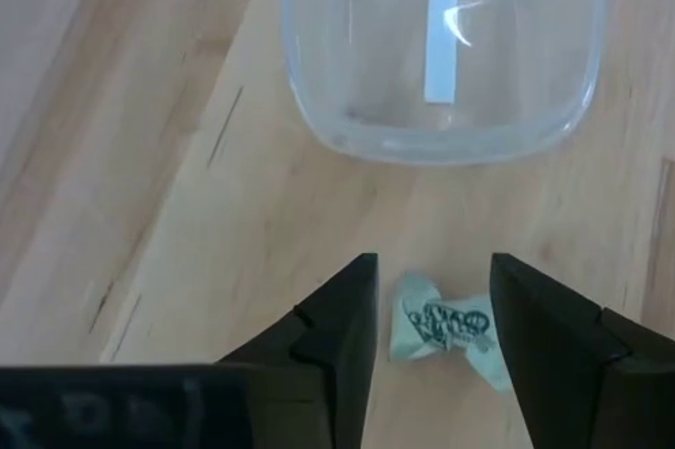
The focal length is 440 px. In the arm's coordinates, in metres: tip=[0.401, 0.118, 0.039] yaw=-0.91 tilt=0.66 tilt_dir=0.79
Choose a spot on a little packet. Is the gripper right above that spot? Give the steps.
Little packet: at (442, 329)
Spot straight below the gripper: (444, 292)
Offset right in the image ≈ -0.001 m
Offset up in the image ≈ -0.012 m
Image right, in the arm's axes = (cos(yaw), sin(yaw)) = (cos(-0.91), sin(-0.91)) = (0.614, -0.790)
Image up, in the arm's axes = (-sin(yaw), cos(yaw)) = (0.790, 0.614)
Move = offset right × image right + offset up × image up = -0.001 × (0.614, -0.790) + (-0.012) × (0.790, 0.614) = (-0.010, -0.007) m
Goal = tip + move = (0.401, 0.118) + (-0.010, -0.007) = (0.391, 0.111) m
Length of the move = √((-0.010)² + (-0.007)²) = 0.012 m
Lined up (within 0.02 m)? 0.012 < 0.02, so yes
